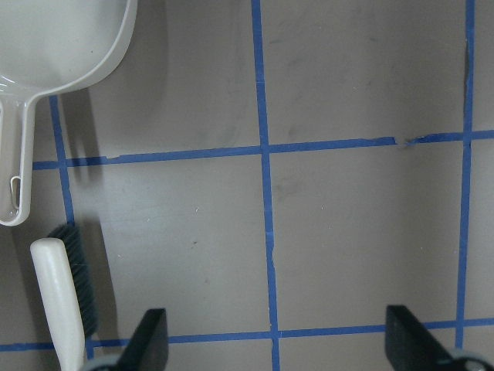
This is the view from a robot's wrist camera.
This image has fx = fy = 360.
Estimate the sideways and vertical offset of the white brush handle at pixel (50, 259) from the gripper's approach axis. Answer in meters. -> left 0.233 metres, down 0.047 metres
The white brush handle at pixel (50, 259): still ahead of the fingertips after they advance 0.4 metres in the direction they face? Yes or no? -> no
